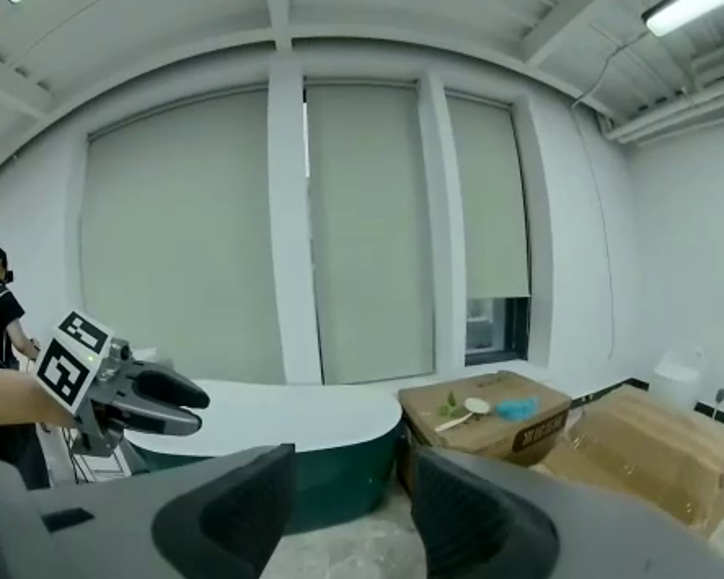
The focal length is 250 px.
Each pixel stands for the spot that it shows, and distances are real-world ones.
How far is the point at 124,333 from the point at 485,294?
251.9 cm

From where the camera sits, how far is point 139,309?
49.63 inches

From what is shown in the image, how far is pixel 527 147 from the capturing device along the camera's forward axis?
1.631 m

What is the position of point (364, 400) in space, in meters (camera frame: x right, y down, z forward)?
(0.015, 0.603, 1.253)

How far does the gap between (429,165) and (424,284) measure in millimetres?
779

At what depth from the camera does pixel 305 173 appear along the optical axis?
1.337m

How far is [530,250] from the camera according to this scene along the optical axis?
5.658 feet

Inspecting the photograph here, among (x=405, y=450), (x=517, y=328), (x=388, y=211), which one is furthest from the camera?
(x=517, y=328)

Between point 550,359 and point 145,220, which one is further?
point 550,359

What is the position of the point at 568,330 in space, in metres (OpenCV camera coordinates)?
(1.585, 0.262, 1.564)

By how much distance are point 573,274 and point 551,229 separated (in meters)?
0.396

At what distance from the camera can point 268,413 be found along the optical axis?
3.830 ft

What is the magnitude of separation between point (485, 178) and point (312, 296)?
1470mm

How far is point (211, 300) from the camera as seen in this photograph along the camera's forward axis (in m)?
1.350

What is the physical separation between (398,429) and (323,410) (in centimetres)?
47.8

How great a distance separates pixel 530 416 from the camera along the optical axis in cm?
80.1

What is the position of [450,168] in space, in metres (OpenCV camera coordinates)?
(0.532, -0.738, 1.408)

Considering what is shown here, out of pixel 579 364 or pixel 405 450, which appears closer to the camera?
pixel 405 450

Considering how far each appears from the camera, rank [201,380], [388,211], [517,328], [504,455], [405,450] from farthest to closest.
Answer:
[517,328] > [388,211] > [201,380] > [405,450] > [504,455]

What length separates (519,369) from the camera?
1.629m

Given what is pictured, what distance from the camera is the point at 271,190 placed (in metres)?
1.303

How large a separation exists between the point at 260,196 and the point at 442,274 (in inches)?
47.26
